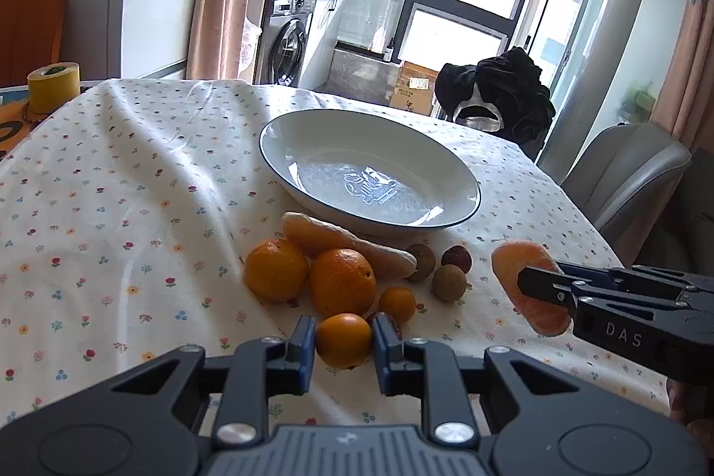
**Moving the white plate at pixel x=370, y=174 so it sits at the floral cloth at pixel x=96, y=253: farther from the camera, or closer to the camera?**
Closer

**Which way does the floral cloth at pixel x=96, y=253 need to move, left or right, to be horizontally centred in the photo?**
Right

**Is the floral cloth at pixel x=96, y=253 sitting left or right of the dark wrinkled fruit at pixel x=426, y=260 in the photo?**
Left

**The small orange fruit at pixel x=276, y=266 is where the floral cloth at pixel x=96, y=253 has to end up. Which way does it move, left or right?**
Right

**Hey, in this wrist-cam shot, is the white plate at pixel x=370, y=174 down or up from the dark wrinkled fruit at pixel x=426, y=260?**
Up

